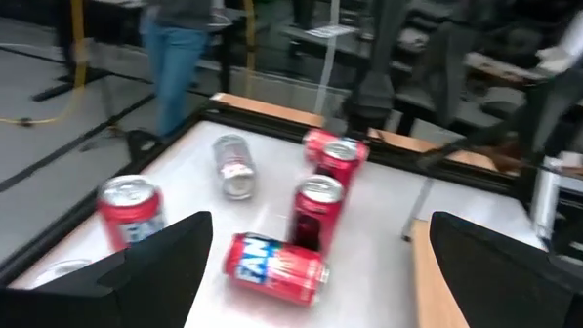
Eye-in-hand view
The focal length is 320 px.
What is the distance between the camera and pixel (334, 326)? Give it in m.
Approx. 0.378 metres
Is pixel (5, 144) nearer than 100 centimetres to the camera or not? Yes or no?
No
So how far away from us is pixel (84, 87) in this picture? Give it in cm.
Approx. 258.5 centimetres
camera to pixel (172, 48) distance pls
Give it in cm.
Approx. 160.4 centimetres
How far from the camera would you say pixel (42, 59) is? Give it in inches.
Approx. 114.6 inches
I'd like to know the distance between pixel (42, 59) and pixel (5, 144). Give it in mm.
Approx. 1509 millimetres
